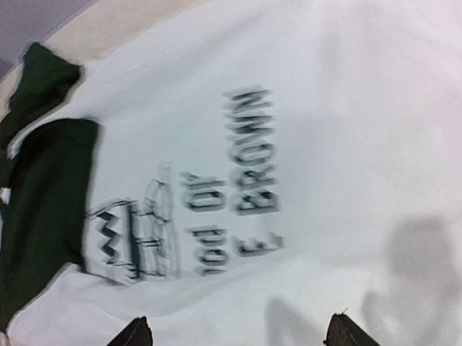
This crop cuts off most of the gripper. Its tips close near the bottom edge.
Right or left: which way to slide the gripper toward the partly T-shirt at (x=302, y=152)?
right
Right or left: which way to slide the gripper toward the dark green sleeve cloth at (x=46, y=178)?
left
Looking at this photo, what's the depth of the partly T-shirt in cm? No need to be exact.
19
The dark green sleeve cloth at (x=46, y=178) — how far ahead of the fingertips along the approach axis in cm? No need to be exact.
20
